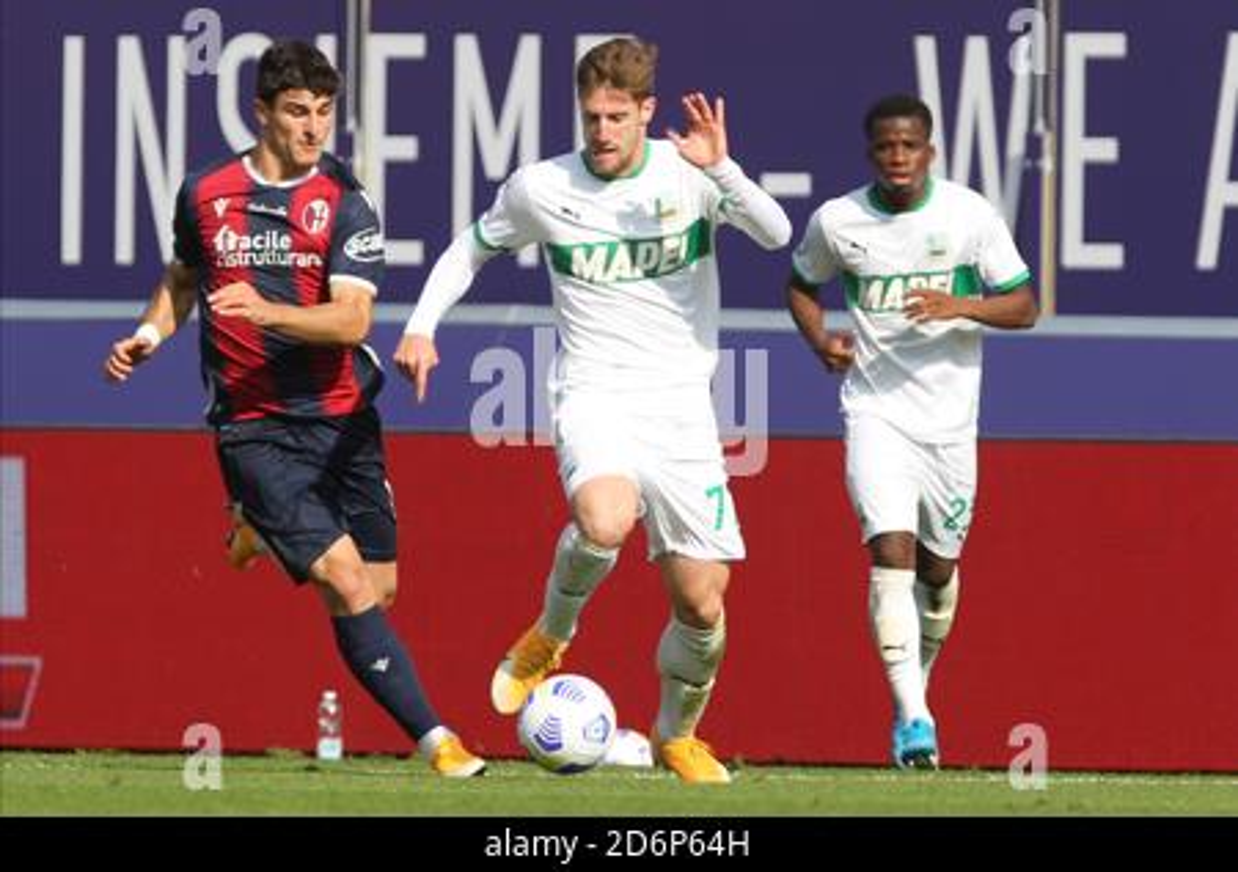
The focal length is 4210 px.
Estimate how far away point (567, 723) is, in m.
12.117
